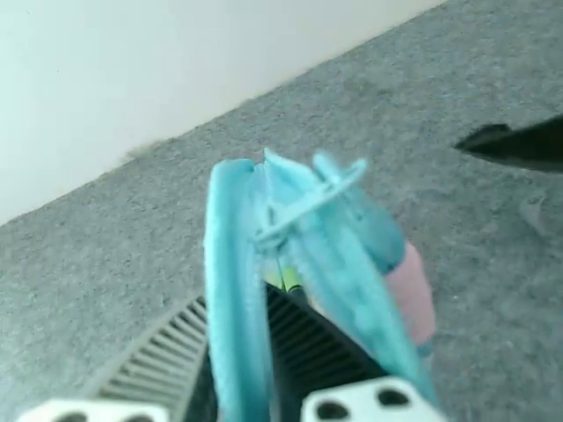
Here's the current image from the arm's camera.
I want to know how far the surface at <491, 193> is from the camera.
12.0 inches.
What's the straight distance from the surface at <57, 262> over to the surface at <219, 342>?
13.2 inches.
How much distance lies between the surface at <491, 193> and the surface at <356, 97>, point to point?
7.3 inches.
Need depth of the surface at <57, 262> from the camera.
14.4 inches.
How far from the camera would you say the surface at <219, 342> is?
3.6 inches.
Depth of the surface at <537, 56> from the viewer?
16.0 inches.
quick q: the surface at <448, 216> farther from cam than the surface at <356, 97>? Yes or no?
No.
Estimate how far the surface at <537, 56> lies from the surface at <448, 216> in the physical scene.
9.4 inches.
